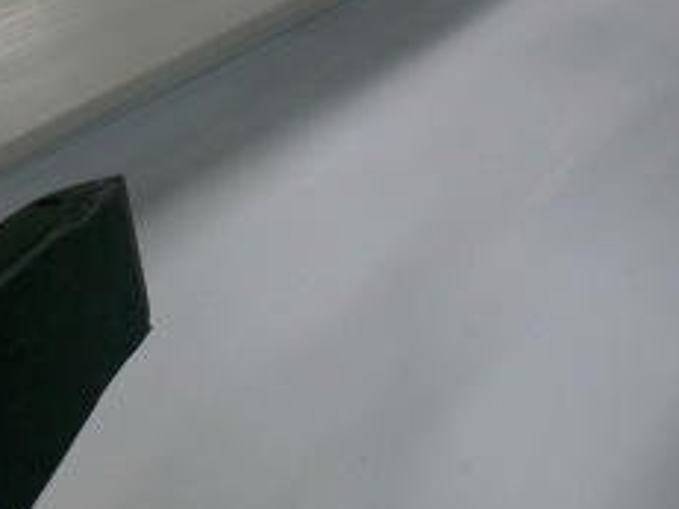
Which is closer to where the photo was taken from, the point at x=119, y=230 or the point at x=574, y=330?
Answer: The point at x=119, y=230.
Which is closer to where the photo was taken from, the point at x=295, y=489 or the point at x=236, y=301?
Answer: The point at x=295, y=489.
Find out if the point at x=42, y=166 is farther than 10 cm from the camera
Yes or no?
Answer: Yes.
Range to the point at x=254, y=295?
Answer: About 20.3 cm.
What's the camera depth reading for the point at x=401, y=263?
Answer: About 21.3 cm.
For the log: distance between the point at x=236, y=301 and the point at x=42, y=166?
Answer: About 8.5 cm.
